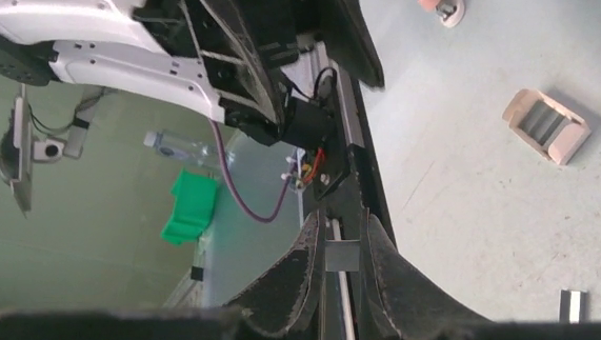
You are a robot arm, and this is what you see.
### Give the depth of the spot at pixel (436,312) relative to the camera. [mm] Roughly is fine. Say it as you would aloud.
sixty-nine millimetres

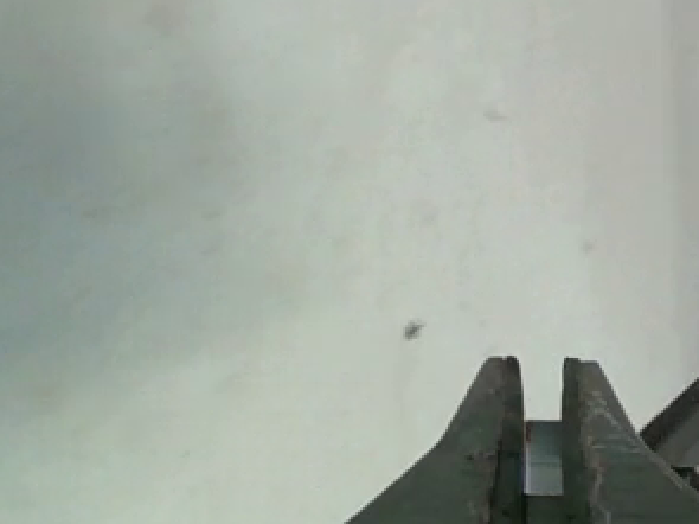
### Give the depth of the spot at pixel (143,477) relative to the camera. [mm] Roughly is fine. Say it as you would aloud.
one hundred seventy-six millimetres

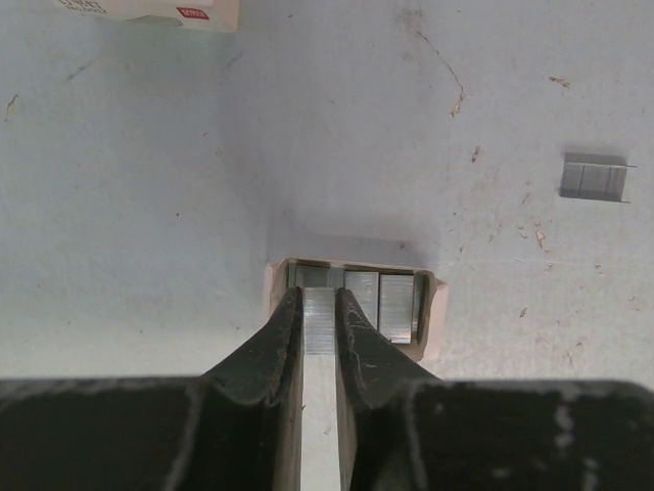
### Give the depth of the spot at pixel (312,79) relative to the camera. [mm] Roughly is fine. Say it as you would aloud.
one hundred fifty-eight millimetres

